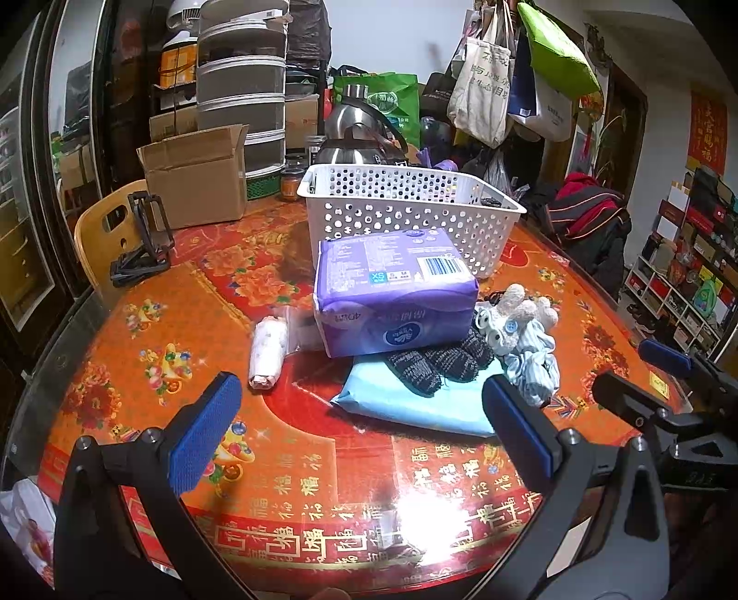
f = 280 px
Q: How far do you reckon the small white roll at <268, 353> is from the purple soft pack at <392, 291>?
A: 12.6 cm
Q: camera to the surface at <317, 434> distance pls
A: 21.1 cm
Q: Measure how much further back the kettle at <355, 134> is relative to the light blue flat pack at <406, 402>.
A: 30.0 cm
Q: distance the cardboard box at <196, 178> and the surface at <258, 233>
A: 18.1 cm
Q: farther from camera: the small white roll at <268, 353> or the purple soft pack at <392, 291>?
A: the small white roll
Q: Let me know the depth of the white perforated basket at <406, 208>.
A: 31.0 cm
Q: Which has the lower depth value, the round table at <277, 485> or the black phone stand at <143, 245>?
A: the round table
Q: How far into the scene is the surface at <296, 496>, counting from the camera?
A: 16.5 cm
